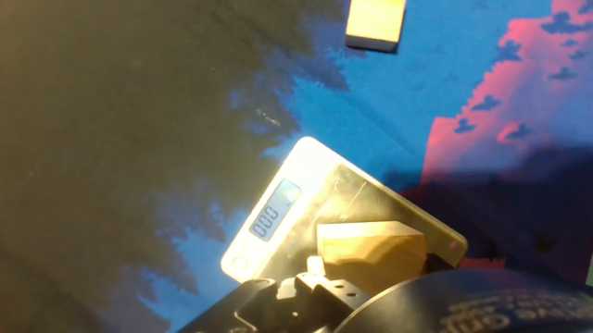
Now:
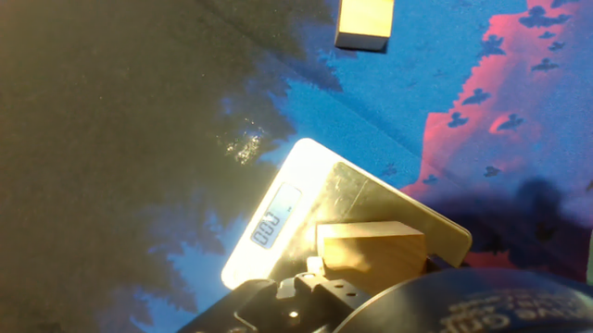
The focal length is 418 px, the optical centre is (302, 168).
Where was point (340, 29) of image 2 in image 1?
[347, 31]
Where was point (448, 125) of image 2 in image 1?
[455, 131]
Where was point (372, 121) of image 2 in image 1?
[377, 123]
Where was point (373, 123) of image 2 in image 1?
[378, 125]
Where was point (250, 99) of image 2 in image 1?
[257, 94]
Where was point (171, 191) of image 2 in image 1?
[178, 180]
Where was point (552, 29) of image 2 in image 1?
[576, 36]
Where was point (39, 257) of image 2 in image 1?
[56, 232]
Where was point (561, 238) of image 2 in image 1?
[561, 252]
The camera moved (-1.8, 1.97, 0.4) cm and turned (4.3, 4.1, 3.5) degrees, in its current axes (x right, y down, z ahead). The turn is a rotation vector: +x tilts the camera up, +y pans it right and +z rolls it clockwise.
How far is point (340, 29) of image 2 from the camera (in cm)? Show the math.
In image 1: (347, 31)
Lens distortion: small
With the camera's turn undone = (347, 31) rotated by (-4.3, -4.1, -3.5) degrees = (309, 64)
Parallax in y = 64 − 29 = 35 px
Pixels from centre = 64 − 168 = -104 px
Depth = (focal length × move down − pixels from centre × move ahead) / parallax = (418 × 1.97 − (-104) × 0.4) / 35 = (823.46 − (-41.6)) / 35 = 865.06 / 35 = 24.7 cm
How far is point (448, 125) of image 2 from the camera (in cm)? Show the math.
In image 1: (455, 131)
Lens distortion: small
With the camera's turn undone = (455, 131) rotated by (-4.3, -4.1, -3.5) degrees = (420, 155)
Parallax in y = 155 − 125 = 30 px
Pixels from centre = 155 − 168 = -13 px
Depth = (focal length × move down − pixels from centre × move ahead) / parallax = (418 × 1.97 − (-13) × 0.4) / 30 = (823.46 − (-5.2)) / 30 = 828.66 / 30 = 27.6 cm
